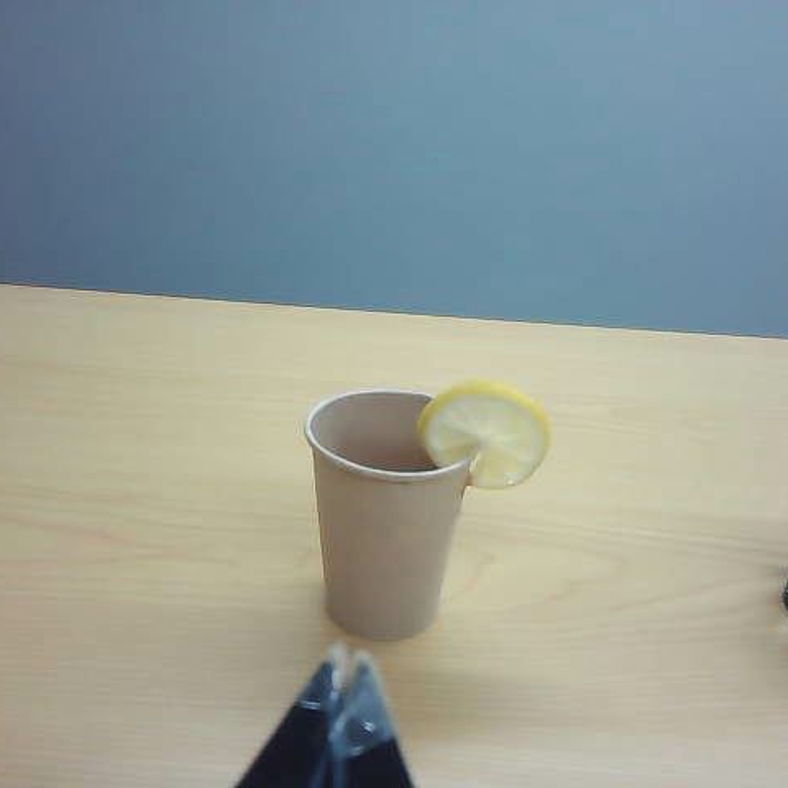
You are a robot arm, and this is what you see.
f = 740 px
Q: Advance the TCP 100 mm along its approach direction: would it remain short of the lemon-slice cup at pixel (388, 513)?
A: yes
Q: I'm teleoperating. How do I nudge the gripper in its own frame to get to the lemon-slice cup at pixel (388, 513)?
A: left 2 mm / down 103 mm / forward 169 mm
